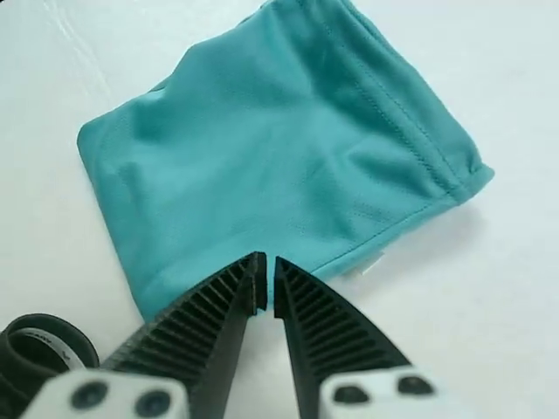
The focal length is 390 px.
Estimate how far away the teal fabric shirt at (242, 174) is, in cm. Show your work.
True size ≈ 15.8 cm
Opposite edges: (116, 249), (416, 72)
Size in pixels = √((416 - 116)² + (249 - 72)²) = 348 px
Depth = focal length · true size / size in pixels = 390 · 15.8 / 348 = 17.7 cm
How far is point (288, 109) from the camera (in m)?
0.19
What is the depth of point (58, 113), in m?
0.24
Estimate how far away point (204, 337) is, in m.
0.09
